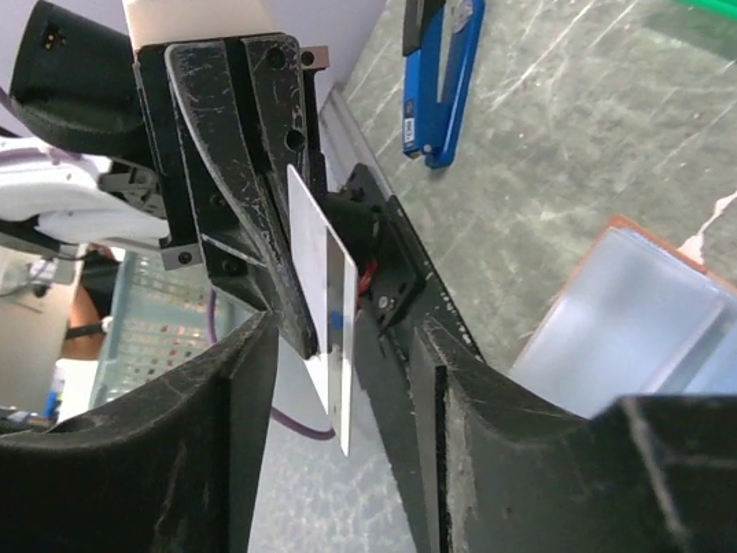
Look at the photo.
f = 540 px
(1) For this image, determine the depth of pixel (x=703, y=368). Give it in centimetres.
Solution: 23.1
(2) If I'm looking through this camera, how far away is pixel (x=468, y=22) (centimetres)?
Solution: 44.3
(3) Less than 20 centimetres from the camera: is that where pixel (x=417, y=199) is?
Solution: no
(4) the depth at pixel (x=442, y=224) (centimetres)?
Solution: 42.7
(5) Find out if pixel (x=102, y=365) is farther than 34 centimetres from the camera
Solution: yes
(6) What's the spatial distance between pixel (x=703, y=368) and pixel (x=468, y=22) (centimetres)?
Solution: 33.5
